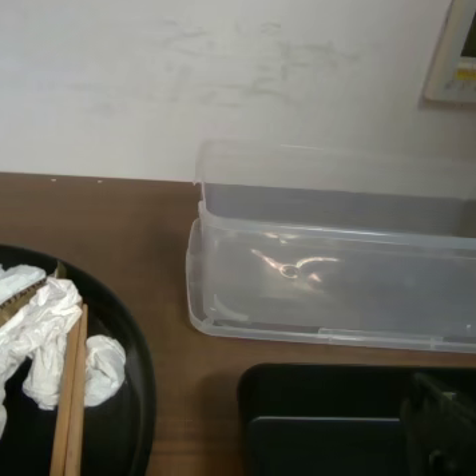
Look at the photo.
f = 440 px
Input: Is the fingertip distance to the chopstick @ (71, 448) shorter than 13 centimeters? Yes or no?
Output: No
